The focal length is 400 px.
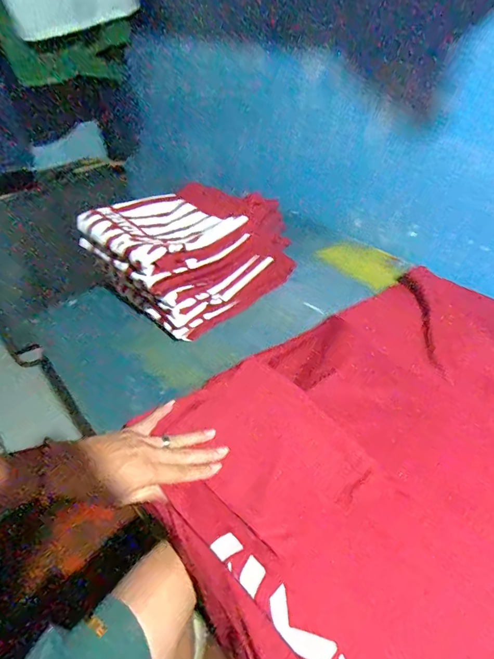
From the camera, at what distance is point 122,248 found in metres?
0.592

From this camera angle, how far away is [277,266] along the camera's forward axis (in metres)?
0.753

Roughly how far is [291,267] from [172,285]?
26.6 cm

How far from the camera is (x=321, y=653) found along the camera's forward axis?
36.7cm

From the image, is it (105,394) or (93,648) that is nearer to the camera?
(93,648)

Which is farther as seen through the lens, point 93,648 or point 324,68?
point 324,68

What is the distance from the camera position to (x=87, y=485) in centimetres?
42.7

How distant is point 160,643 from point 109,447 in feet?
1.053

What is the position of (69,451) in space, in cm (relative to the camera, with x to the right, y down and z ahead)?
(-18.7, 12.8, 42.3)

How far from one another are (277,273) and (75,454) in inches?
18.85

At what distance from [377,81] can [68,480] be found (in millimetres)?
793

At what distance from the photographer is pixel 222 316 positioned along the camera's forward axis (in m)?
0.714

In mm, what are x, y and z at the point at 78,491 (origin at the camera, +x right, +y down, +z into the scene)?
(-177, 170, 423)

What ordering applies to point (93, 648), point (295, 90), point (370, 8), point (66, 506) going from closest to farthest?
point (66, 506) < point (93, 648) < point (370, 8) < point (295, 90)

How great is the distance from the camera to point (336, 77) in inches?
28.11

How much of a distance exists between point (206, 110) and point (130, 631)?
2.629 ft

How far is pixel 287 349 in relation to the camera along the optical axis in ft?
2.197

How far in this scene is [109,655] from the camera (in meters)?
0.520

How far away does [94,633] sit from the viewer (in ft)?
1.711

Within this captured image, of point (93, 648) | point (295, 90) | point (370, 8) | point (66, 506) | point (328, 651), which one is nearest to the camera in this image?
point (328, 651)

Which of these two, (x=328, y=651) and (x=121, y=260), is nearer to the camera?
(x=328, y=651)

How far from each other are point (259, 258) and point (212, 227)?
116 millimetres

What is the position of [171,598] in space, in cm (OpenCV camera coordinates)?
(-10.9, 38.8, 57.8)
